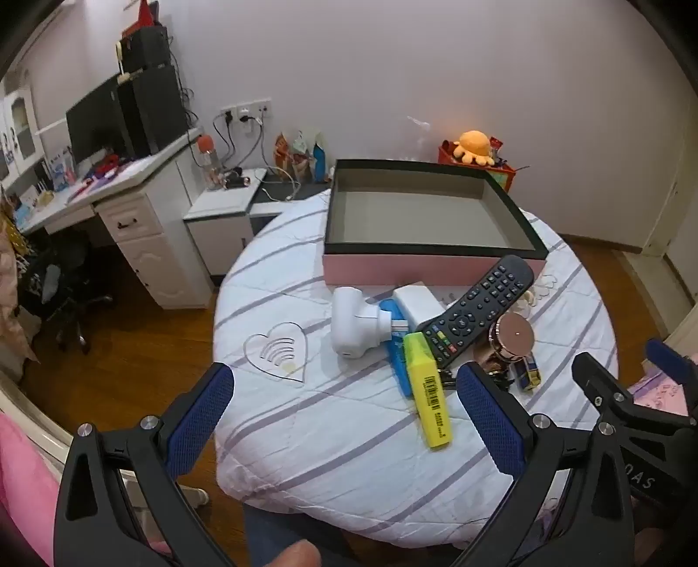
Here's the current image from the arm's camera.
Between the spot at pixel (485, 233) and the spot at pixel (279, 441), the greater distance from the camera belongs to the spot at pixel (485, 233).
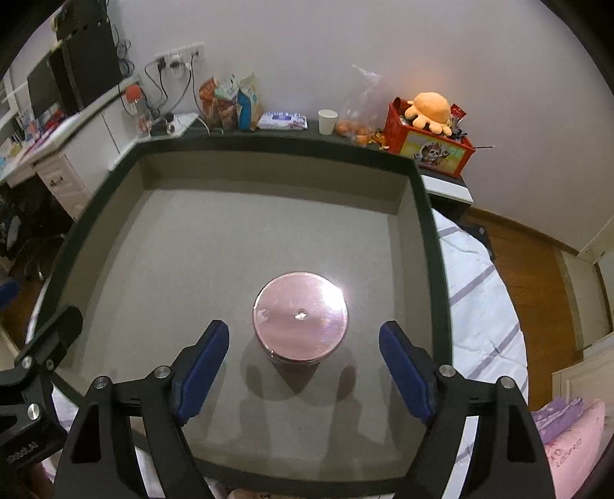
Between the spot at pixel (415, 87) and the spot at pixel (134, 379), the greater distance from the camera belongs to the spot at pixel (415, 87).
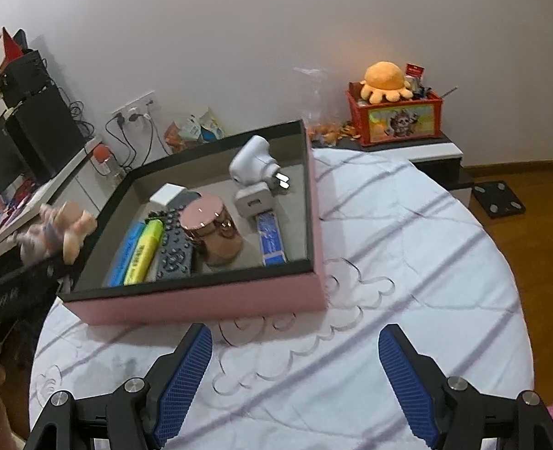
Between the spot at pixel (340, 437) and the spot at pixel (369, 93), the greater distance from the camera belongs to the spot at pixel (369, 93).
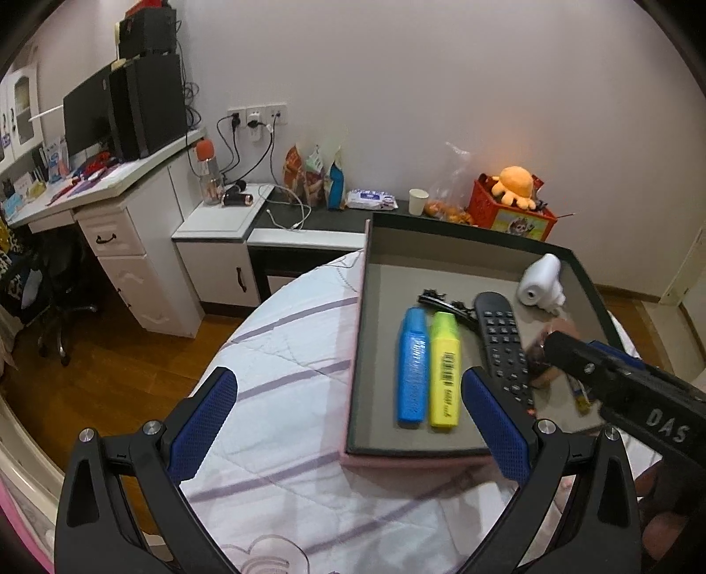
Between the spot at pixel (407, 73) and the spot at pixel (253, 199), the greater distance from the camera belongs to the spot at pixel (253, 199).
